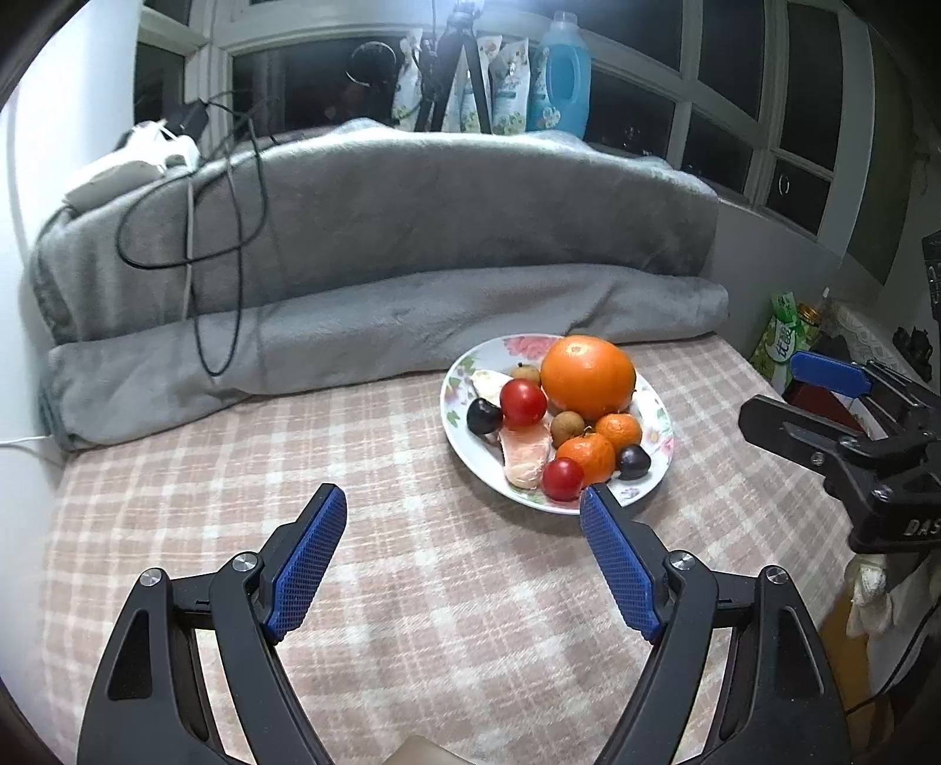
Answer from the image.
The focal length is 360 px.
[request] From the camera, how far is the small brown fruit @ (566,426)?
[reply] 9.9 inches
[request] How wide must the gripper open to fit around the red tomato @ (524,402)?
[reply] 1.2 inches
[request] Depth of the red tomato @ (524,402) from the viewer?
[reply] 9.1 inches
